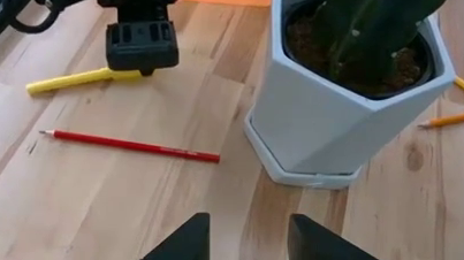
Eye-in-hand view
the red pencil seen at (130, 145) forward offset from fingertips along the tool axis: 9.7 in
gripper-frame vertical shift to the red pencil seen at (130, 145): Down 1.8 in
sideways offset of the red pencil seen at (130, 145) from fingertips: Left 3.8 in
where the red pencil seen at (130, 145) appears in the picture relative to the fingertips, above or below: Above
